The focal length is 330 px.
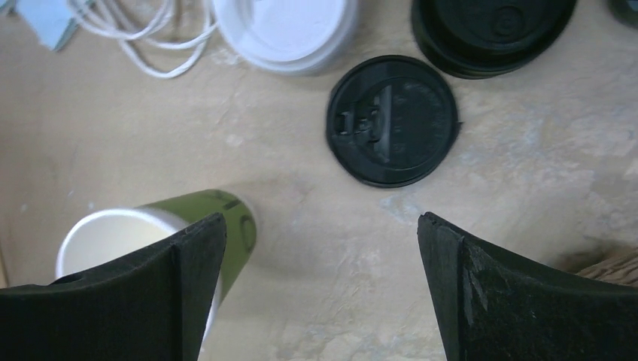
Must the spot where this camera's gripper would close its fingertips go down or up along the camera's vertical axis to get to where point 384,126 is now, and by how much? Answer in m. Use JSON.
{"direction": "up", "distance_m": 0.055}

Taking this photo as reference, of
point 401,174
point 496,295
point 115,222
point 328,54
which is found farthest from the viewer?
point 401,174

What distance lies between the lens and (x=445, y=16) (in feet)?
0.594

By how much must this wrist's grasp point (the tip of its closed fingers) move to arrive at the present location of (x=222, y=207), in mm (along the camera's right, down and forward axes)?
(-68, -1, 71)

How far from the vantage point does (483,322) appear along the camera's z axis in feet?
0.293

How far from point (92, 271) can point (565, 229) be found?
27.6 cm

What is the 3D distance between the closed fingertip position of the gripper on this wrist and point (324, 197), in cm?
10.5

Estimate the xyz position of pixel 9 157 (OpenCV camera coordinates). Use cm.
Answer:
(-28.4, -2.6, 29.1)

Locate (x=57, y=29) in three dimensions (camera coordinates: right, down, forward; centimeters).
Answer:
(-20.9, -12.2, 25.3)

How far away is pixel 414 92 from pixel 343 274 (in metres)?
0.150

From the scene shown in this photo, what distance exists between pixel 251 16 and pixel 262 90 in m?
0.060

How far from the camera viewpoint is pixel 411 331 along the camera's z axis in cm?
26.7

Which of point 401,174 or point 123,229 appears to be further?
point 401,174

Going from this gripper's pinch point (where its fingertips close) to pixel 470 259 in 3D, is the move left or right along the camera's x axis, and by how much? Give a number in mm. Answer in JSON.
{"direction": "right", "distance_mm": 45}

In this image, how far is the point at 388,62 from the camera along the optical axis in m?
0.213

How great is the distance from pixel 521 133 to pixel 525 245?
0.083 m

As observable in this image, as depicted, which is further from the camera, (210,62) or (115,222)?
(210,62)

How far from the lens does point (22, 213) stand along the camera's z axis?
0.302 meters

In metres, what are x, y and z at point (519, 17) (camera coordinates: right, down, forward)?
(0.106, -0.092, 0.176)

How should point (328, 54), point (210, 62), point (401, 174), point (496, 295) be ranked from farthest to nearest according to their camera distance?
point (210, 62), point (401, 174), point (328, 54), point (496, 295)

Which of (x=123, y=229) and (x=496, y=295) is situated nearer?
(x=496, y=295)

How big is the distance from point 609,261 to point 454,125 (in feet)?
0.395

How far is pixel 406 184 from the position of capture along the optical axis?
22.7cm

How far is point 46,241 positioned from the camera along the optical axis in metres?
0.304

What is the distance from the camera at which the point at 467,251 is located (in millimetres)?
100

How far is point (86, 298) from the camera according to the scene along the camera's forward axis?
2.47 inches

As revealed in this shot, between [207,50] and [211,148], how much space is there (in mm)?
74
